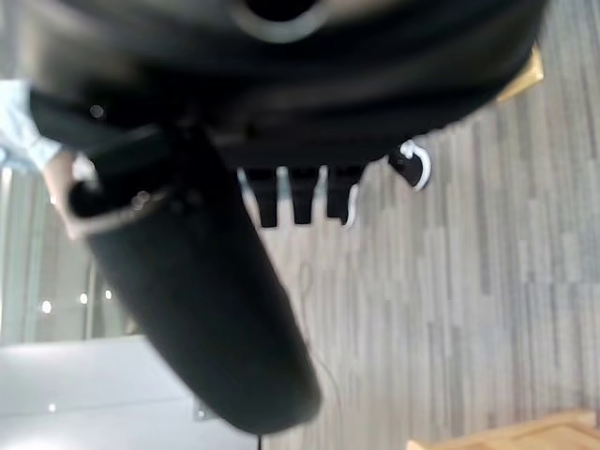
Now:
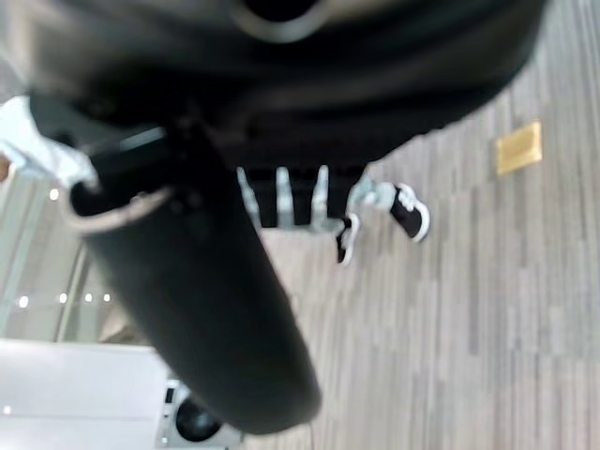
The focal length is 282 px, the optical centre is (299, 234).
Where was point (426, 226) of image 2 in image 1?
[427, 171]
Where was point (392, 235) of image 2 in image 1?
[393, 187]
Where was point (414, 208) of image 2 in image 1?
[414, 154]
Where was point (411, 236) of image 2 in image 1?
[412, 185]
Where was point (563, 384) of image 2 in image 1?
[582, 310]
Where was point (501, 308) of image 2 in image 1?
[511, 244]
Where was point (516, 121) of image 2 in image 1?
hidden
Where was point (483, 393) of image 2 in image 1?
[499, 330]
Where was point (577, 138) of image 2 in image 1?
[578, 49]
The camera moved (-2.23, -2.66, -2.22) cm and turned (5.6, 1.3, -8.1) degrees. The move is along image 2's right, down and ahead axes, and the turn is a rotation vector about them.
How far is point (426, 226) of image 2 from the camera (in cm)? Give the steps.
Same point in image 1: (427, 171)
Lens distortion: small
With the camera's turn undone = (427, 171) rotated by (-5.6, -1.3, 8.1) degrees = (423, 217)
Parallax in y = 217 - 226 = -9 px, too small to triangulate
Depth ~ 100.6 cm
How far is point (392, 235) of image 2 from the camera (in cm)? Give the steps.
Same point in image 1: (393, 187)
Lens distortion: small
With the camera's turn undone = (393, 187) rotated by (-5.6, -1.3, 8.1) degrees = (389, 228)
Parallax in y = 228 - 235 = -7 px, too small to triangulate
Depth ~ 111.8 cm
